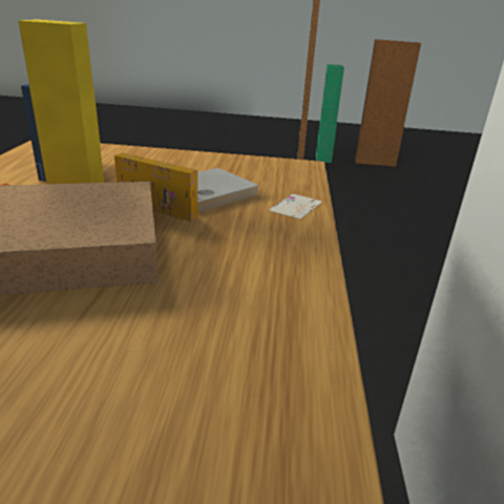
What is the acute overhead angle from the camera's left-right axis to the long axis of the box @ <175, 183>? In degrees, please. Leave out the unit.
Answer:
28
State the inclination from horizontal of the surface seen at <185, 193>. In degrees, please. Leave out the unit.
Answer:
90
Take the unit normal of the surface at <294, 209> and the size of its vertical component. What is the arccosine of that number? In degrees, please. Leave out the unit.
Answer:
0
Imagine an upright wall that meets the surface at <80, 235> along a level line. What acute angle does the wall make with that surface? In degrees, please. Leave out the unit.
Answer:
90
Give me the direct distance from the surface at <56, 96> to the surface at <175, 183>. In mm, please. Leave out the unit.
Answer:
204
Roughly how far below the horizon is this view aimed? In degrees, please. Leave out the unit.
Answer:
29
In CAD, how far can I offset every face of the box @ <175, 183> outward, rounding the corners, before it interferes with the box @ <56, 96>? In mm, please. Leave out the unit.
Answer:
43
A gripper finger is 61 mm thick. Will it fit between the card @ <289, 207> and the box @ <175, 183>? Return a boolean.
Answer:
true
